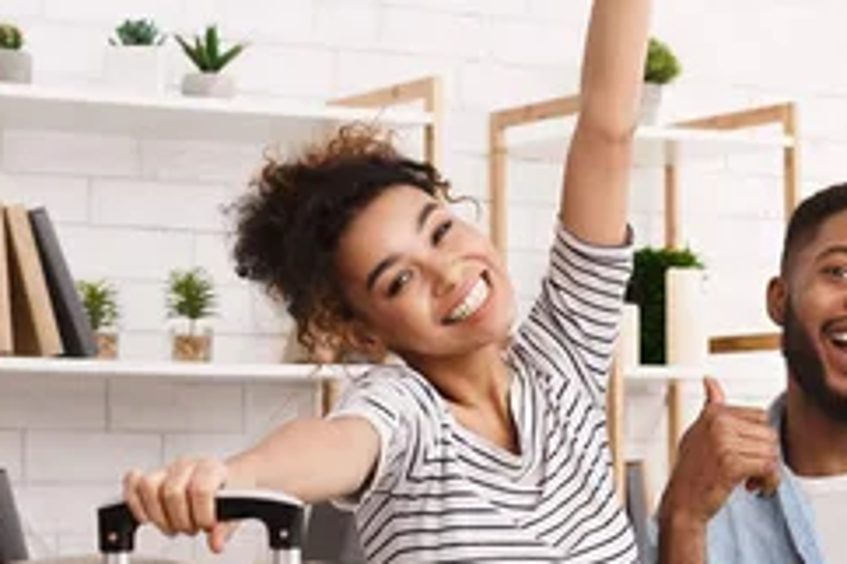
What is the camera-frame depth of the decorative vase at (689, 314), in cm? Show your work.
Edges: (687, 267), (687, 373)
Physical span across the view ≈ 19.4 cm
Span in pixels = 373 - 267 = 106 px
Focal length ≈ 2750 px
Depth = focal length * physical span / span in pixels = 2750 * 19.4 / 106 = 503.3 cm
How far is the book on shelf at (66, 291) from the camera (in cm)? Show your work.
Edges: (43, 207), (82, 359)
Physical span across the view ≈ 25.3 cm
Span in pixels = sqrt((82 - 43)^2 + (359 - 207)^2) = 157 px
Depth = focal length * physical span / span in pixels = 2750 * 25.3 / 157 = 443.2 cm
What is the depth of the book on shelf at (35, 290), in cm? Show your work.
Edges: (24, 206), (37, 356)
Physical span across the view ≈ 24.2 cm
Span in pixels = sqrt((37 - 24)^2 + (356 - 206)^2) = 151 px
Depth = focal length * physical span / span in pixels = 2750 * 24.2 / 151 = 440.7 cm
